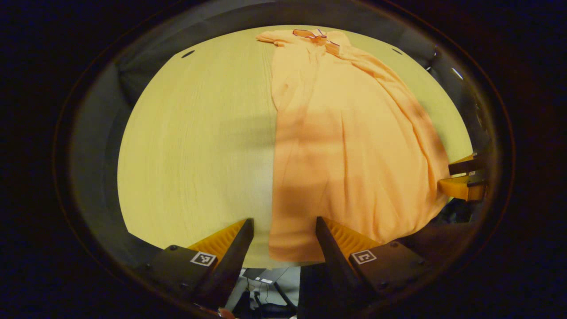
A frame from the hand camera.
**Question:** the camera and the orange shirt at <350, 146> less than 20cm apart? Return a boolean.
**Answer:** true

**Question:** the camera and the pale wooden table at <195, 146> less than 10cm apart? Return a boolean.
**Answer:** false

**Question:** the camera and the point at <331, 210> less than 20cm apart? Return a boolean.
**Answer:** true

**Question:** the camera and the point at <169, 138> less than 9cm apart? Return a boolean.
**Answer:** false

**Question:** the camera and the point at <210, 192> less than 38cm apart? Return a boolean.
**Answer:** true

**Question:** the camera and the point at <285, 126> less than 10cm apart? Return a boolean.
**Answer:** false

